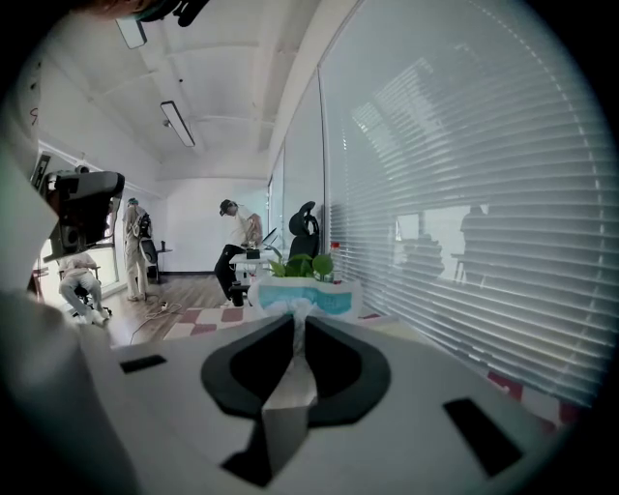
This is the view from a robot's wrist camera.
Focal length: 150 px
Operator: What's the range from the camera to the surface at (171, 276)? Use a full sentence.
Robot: Relative to the camera, the surface at (171, 276) sits at a depth of 3.00 meters.
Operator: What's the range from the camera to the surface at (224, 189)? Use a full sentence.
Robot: Relative to the camera, the surface at (224, 189) sits at a depth of 3.38 meters.
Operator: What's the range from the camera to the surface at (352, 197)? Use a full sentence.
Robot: Relative to the camera, the surface at (352, 197) sits at a depth of 0.60 meters.
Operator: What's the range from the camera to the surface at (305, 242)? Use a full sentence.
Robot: Relative to the camera, the surface at (305, 242) sits at a depth of 0.82 meters.
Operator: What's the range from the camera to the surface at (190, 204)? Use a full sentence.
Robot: Relative to the camera, the surface at (190, 204) sits at a depth of 3.12 meters.
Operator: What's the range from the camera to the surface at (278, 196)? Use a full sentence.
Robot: Relative to the camera, the surface at (278, 196) sits at a depth of 2.23 meters.
